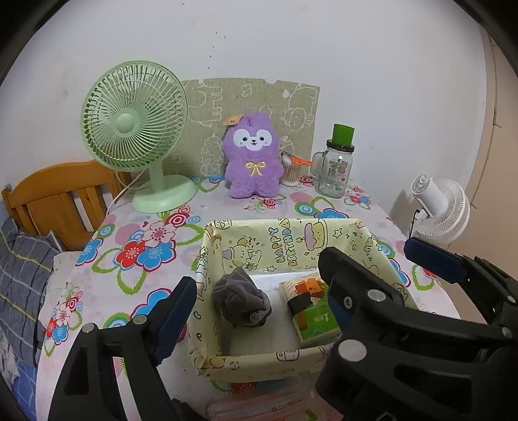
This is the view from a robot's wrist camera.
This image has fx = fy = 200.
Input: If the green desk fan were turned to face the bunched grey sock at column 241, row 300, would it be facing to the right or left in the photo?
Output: right
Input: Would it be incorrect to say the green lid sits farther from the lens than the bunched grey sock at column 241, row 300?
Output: no
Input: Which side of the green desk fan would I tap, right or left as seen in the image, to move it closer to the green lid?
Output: left
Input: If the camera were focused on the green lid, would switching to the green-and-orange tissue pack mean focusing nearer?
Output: yes
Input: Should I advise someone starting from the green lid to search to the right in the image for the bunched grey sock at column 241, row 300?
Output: no
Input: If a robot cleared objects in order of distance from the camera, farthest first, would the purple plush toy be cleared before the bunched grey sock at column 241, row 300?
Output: yes
